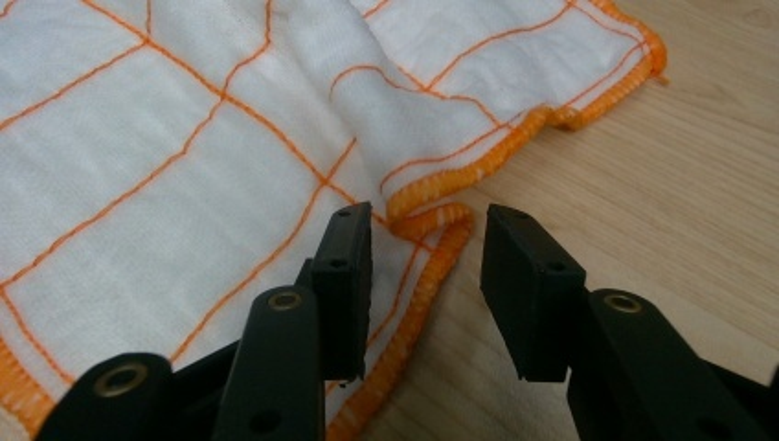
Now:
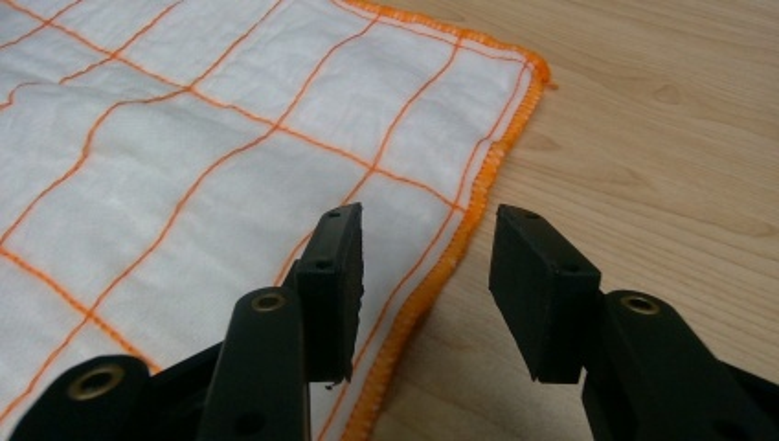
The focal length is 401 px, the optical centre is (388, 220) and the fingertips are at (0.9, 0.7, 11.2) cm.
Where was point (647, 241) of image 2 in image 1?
[732, 151]
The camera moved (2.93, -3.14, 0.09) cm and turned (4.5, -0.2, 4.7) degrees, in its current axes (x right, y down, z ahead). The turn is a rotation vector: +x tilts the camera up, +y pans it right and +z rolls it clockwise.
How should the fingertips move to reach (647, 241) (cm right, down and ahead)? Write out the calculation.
In image 1: (732, 151)
Lens distortion: small
With the camera's turn undone = (732, 151) rotated by (-4.5, 0.2, -4.7) degrees = (724, 155)
Disparity in y = 155 - 241 = -86 px
Pixels from centre = 155 - 220 = -65 px
Depth = (focal length * move down - pixels from centre * move ahead) / disparity = (401 * (-3.14) - (-65) * 0.09) / (-86) = (-1259.14 - (-5.85)) / (-86) = -1253.29 / (-86) = 14.6 cm
Right of the camera = (x - centre x) * depth / focal length = (647 - 388) * 14.6 / 401 = 9.4 cm
Down from the camera = (y - centre y) * depth / focal length = (241 - 220) * 14.6 / 401 = 0.8 cm
From the fingertips = (right, down, depth) - fingertips = (9.4, 0.8, 14.6) - (0.9, 0.7, 11.2) = (8.5, 0.1, 3.4) cm
Is that point where the fingertips would close? no
